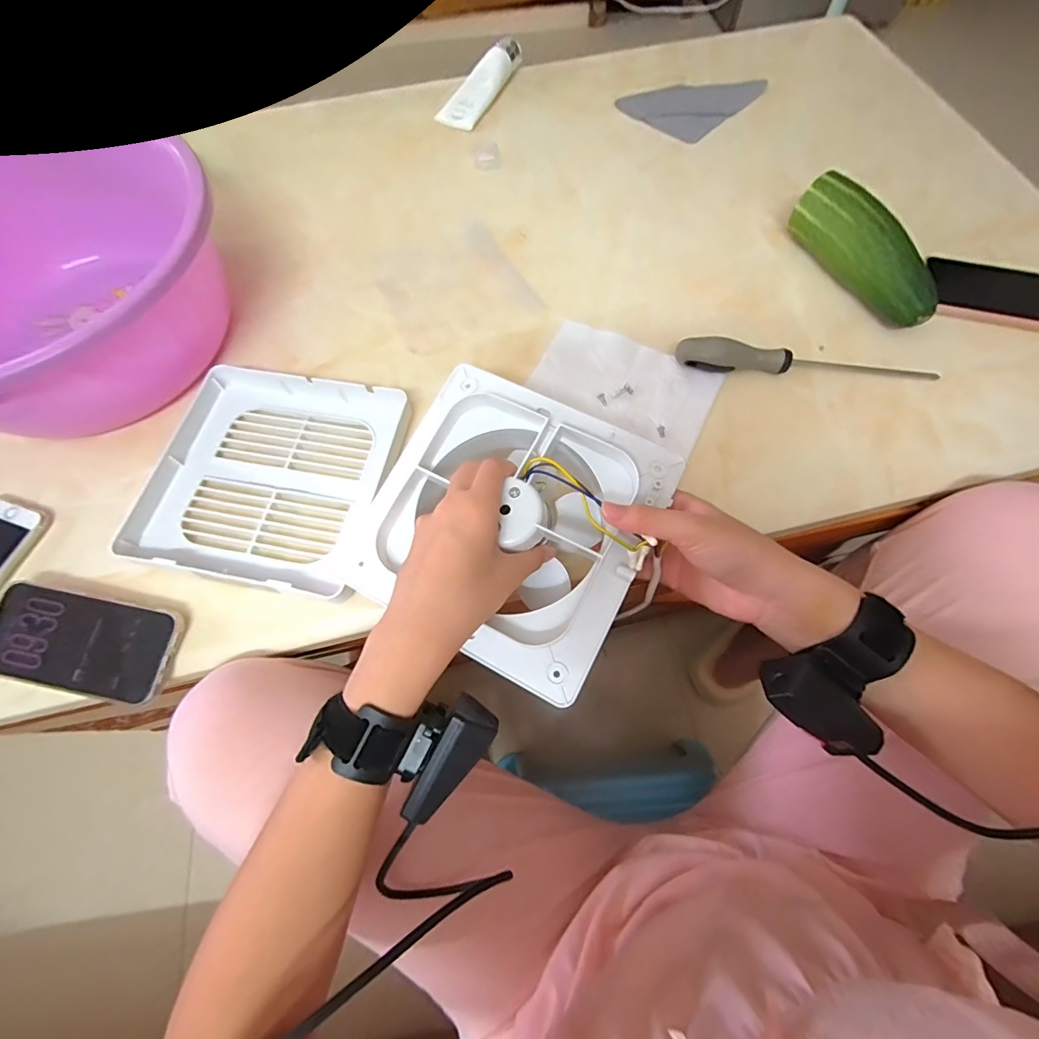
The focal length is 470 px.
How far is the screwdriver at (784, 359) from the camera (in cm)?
45.3
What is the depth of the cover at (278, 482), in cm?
42.4
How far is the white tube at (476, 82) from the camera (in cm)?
65.5
